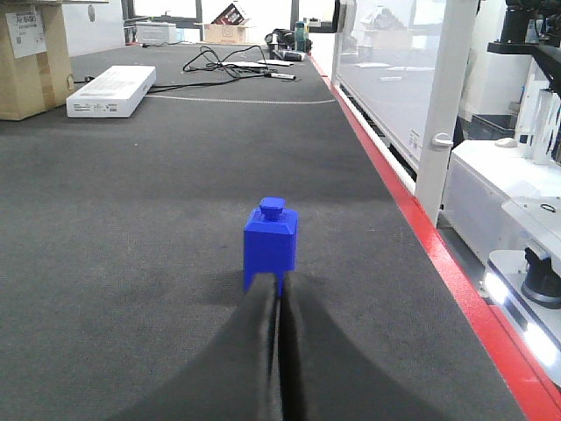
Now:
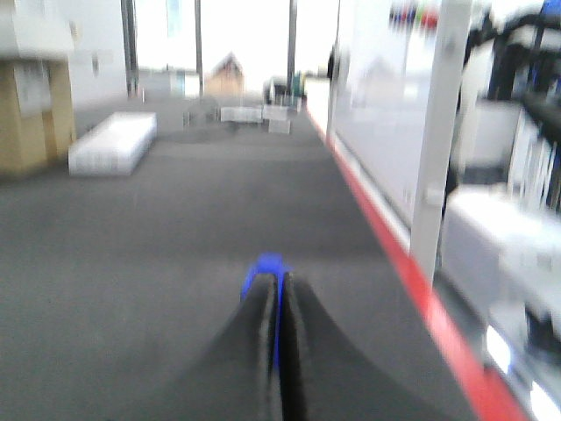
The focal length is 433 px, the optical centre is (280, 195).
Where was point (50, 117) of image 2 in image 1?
[46, 64]
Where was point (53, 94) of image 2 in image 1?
[48, 38]
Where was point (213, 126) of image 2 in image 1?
[214, 74]
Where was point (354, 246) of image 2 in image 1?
[358, 189]
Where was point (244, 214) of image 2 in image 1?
[247, 159]
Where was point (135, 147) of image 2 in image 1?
[134, 94]
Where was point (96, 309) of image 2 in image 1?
[100, 247]
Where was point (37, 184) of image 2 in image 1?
[36, 130]
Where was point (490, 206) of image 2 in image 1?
[496, 156]
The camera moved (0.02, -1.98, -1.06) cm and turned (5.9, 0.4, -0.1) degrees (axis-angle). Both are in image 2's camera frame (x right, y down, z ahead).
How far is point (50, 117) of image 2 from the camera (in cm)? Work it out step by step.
In image 1: (46, 64)
Lens distortion: small
With the camera's turn undone = (46, 64) rotated by (-5.9, -0.4, 0.1) degrees = (48, 111)
Parallax in y = 111 − 117 = -6 px, too small to triangulate
Estimated depth ≈ 108.7 cm
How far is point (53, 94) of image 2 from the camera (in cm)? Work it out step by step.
In image 1: (48, 38)
Lens distortion: small
With the camera's turn undone = (48, 38) rotated by (-5.9, -0.4, 0.1) degrees = (52, 86)
Parallax in y = 86 − 94 = -8 px, too small to triangulate
Estimated depth ≈ 109.6 cm
